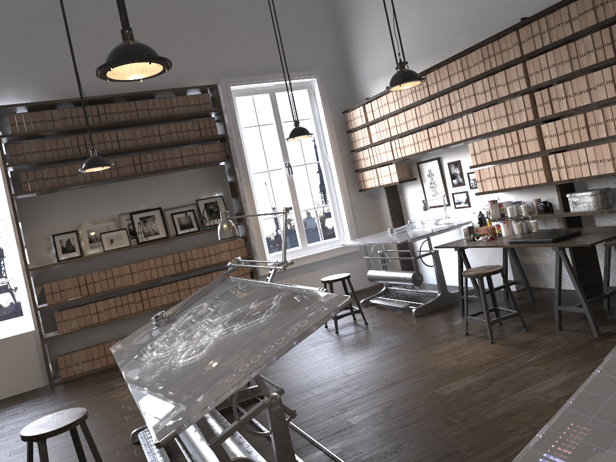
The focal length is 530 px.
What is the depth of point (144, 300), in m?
6.167
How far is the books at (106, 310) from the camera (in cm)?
602.5
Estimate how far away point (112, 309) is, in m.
6.016
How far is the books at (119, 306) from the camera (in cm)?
608.3
